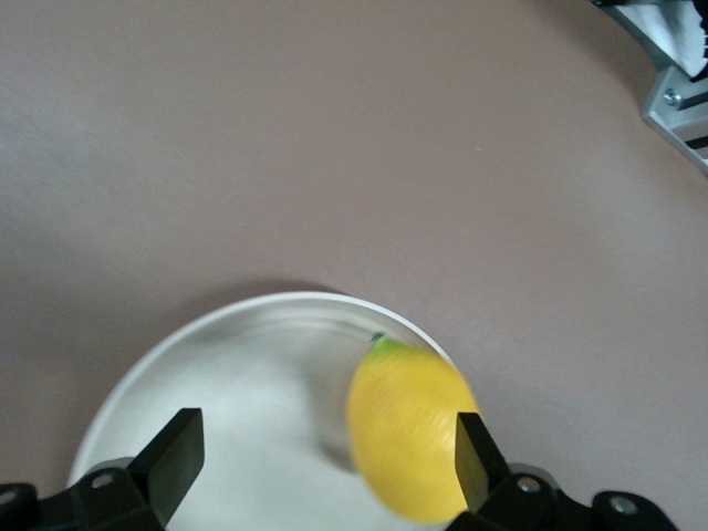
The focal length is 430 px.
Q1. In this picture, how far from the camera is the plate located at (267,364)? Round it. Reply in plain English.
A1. Roughly 0.21 meters.

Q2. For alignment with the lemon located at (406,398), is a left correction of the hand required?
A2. no

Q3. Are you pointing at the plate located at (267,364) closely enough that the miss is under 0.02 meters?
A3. no

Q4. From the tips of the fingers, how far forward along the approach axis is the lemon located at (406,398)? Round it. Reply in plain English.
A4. Approx. 0.03 meters.

